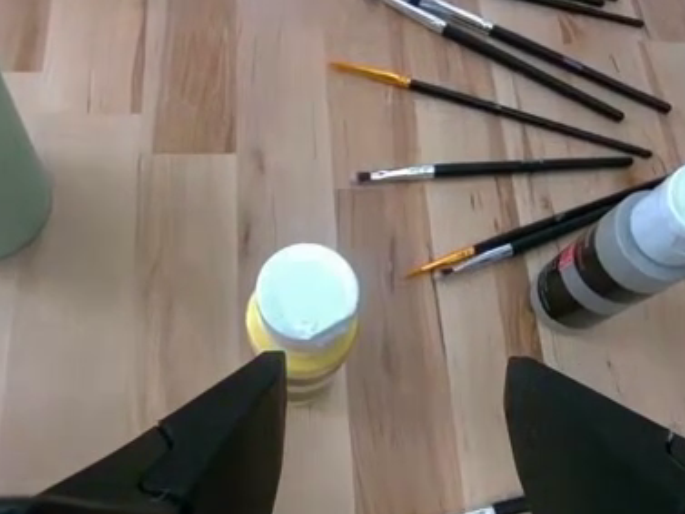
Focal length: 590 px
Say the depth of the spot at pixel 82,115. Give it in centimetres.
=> 28.0 cm
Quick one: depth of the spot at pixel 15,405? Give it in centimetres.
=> 22.8 cm
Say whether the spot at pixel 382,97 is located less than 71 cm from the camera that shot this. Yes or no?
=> yes
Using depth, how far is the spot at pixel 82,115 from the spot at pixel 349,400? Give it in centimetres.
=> 18.1 cm
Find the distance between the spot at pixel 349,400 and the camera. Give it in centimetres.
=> 24.2 cm
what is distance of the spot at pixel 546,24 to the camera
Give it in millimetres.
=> 331 mm
